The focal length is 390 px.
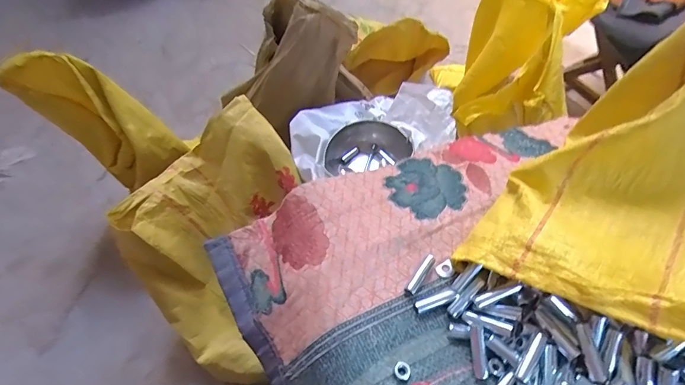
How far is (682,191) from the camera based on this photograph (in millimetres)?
339

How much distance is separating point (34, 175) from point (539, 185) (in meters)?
1.108

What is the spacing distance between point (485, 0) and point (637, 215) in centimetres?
79.8

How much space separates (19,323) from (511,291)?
90.2cm

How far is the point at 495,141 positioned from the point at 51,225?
2.997 ft

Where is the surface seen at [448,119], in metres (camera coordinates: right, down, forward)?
(0.185, -0.128, 0.681)

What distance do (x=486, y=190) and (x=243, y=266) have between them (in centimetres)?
27.7

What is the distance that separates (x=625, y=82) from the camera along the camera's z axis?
1.170ft

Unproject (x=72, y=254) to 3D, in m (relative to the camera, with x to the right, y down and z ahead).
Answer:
(-0.578, 0.132, 0.834)

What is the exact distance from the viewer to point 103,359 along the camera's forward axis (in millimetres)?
801

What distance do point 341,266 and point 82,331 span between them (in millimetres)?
691

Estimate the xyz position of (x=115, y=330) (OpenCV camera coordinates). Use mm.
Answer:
(-467, 285, 802)

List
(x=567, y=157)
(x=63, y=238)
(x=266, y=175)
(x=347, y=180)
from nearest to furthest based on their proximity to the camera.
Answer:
1. (x=567, y=157)
2. (x=347, y=180)
3. (x=266, y=175)
4. (x=63, y=238)

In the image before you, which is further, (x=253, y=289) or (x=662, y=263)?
(x=253, y=289)

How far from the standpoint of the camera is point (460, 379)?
328 mm

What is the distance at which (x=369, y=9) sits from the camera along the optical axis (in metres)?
1.417

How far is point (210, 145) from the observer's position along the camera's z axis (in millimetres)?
701

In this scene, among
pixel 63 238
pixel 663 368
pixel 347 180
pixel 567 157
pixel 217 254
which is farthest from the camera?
pixel 63 238

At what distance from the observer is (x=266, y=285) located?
0.399 metres

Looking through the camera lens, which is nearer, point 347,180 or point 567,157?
point 567,157

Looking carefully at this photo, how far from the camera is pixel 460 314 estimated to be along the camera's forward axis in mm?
350

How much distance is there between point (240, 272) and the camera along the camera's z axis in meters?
0.407

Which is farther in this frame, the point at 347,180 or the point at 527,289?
the point at 347,180
